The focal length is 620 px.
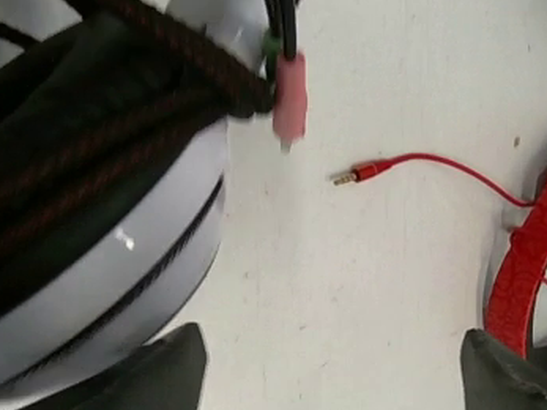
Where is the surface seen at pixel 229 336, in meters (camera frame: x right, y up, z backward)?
(-0.020, -0.062, -0.290)

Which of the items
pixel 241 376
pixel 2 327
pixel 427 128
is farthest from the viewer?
pixel 427 128

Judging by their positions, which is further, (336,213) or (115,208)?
(336,213)

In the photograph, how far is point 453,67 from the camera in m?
0.327

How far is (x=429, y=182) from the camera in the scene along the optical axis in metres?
0.339

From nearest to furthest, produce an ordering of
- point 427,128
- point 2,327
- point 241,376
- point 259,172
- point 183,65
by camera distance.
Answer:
point 2,327 → point 183,65 → point 259,172 → point 241,376 → point 427,128

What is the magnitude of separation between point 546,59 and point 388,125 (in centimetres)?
13.2

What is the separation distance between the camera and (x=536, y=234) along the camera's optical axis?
35.6cm

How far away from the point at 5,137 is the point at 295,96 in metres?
0.062

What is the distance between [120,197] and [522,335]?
1.055 ft

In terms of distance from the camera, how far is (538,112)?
37.7 cm

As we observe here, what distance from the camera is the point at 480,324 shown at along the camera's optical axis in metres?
0.400

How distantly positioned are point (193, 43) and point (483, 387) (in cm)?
8.7

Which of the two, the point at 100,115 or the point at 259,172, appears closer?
the point at 100,115

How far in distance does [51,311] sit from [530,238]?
315 mm

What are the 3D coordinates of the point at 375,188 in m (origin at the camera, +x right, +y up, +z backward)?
(0.053, 0.008, -0.318)

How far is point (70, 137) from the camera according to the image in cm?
11.3

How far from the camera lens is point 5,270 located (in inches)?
4.11

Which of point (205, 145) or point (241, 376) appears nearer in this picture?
point (205, 145)

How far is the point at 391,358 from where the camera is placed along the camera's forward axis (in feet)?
1.173

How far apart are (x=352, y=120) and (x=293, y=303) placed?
9.4cm

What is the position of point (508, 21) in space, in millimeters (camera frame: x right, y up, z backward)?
(132, 103, -343)

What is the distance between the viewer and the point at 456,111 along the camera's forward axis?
0.337 meters
